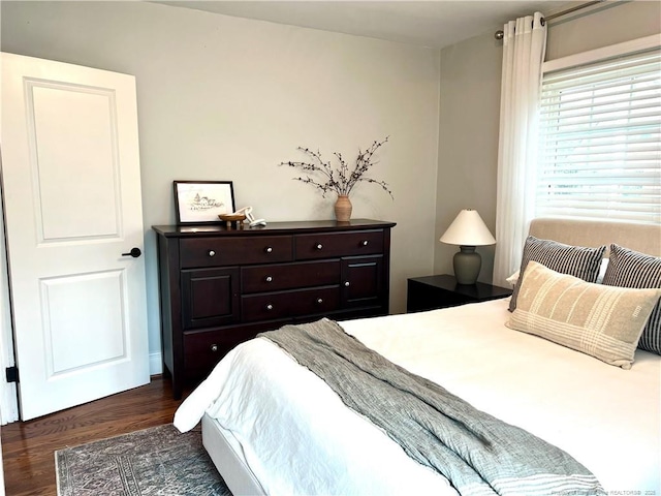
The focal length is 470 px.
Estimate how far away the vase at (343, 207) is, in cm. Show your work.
Edges: (343, 195), (343, 222)
True span ≈ 21.5 cm
Span in pixels = 222 - 195 = 27 px
Distance from the camera = focal length * true span / span in pixels = 470 * 21.5 / 27 = 374.3 cm
